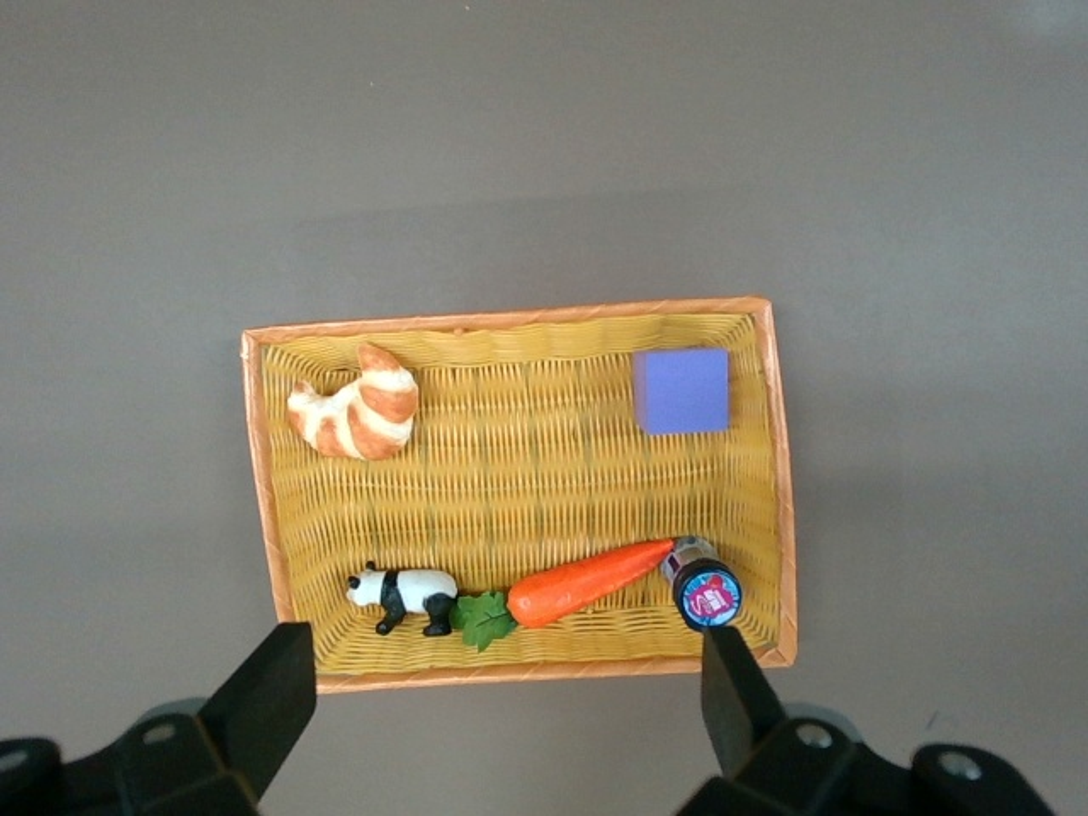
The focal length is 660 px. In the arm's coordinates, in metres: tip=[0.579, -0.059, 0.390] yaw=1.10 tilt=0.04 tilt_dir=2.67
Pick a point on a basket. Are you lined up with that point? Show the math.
Basket: pixel (527, 471)
Going straight down, the gripper lands at: (538, 467)
Error right in the picture ≈ -0.009 m
Error up in the picture ≈ -0.004 m
Picture right, in the arm's axes = (cos(yaw), sin(yaw)) = (cos(1.10), sin(1.10)) = (0.454, 0.891)
Picture up, in the arm's axes = (-sin(yaw), cos(yaw)) = (-0.891, 0.454)
Move = error right · picture right + error up · picture up = -0.009 · (0.454, 0.891) + (-0.004) · (-0.891, 0.454) = (-0.001, -0.010) m
Target = tip + move = (0.579, -0.059) + (-0.001, -0.010) = (0.578, -0.069) m
Distance to move = √((-0.001)² + (-0.010)²) = 0.010 m
Lined up (within 0.02 m)? 0.010 < 0.02, so yes
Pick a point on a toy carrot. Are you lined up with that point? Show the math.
Toy carrot: pixel (553, 594)
Going straight down, the gripper lands at: (538, 467)
Error right in the picture ≈ 0.010 m
Error up in the picture ≈ -0.101 m
Picture right, in the arm's axes = (cos(yaw), sin(yaw)) = (cos(1.10), sin(1.10)) = (0.454, 0.891)
Picture up, in the arm's axes = (-sin(yaw), cos(yaw)) = (-0.891, 0.454)
Move = error right · picture right + error up · picture up = 0.010 · (0.454, 0.891) + (-0.101) · (-0.891, 0.454) = (0.095, -0.037) m
Target = tip + move = (0.579, -0.059) + (0.095, -0.037) = (0.674, -0.096) m
Distance to move = √(0.095² + (-0.037)²) = 0.102 m
Lined up (within 0.02 m)? 0.102 ≥ 0.02, so no
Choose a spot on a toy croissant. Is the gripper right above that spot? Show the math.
Toy croissant: pixel (361, 424)
Going straight down, the gripper lands at: (538, 467)
Error right in the picture ≈ -0.134 m
Error up in the picture ≈ 0.042 m
Picture right, in the arm's axes = (cos(yaw), sin(yaw)) = (cos(1.10), sin(1.10)) = (0.454, 0.891)
Picture up, in the arm's axes = (-sin(yaw), cos(yaw)) = (-0.891, 0.454)
Move = error right · picture right + error up · picture up = -0.134 · (0.454, 0.891) + 0.042 · (-0.891, 0.454) = (-0.098, -0.100) m
Target = tip + move = (0.579, -0.059) + (-0.098, -0.100) = (0.481, -0.159) m
Distance to move = √((-0.098)² + (-0.100)²) = 0.140 m
Lined up (within 0.02 m)? 0.140 ≥ 0.02, so no
